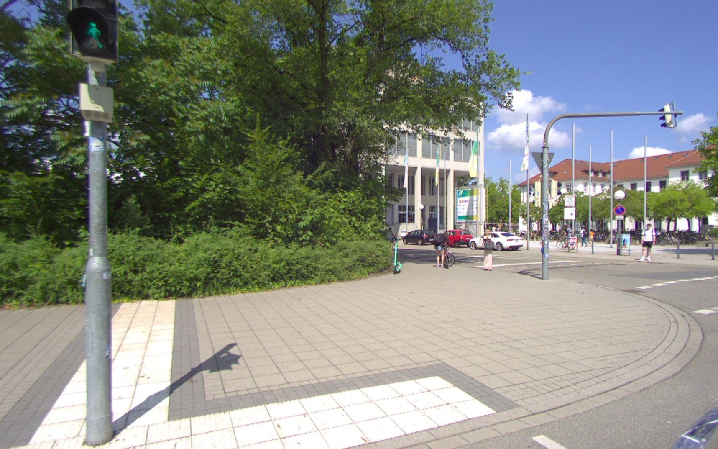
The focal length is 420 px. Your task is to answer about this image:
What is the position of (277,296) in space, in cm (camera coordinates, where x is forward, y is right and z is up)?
(848, -167, -141)

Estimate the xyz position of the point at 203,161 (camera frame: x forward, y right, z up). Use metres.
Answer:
(12.69, -4.74, 1.84)

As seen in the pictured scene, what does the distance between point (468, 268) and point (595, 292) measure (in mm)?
6534

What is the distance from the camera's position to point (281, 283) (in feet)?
31.8

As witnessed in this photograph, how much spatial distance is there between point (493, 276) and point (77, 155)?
1147 cm

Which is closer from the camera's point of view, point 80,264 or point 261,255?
point 80,264

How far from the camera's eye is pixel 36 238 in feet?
25.9

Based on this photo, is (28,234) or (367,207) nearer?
(28,234)

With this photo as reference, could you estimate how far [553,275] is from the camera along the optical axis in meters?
14.5

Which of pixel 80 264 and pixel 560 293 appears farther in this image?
pixel 560 293

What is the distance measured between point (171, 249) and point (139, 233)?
101cm

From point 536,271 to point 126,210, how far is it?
556 inches

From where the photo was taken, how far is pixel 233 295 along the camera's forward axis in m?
8.51

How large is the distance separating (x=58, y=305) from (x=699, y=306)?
12.3 meters

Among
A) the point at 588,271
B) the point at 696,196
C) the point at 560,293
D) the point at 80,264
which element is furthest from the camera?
the point at 696,196

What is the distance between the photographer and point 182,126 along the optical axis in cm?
1010

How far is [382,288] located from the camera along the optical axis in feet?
32.1

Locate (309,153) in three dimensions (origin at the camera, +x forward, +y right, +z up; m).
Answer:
(18.67, -2.21, 3.07)

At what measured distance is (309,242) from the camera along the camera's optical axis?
12153mm

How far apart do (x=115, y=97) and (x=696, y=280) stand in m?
14.8

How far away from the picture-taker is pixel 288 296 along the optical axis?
8.42m

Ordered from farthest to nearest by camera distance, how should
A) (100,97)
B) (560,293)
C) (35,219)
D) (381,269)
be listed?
1. (381,269)
2. (560,293)
3. (35,219)
4. (100,97)

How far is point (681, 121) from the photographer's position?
1493cm
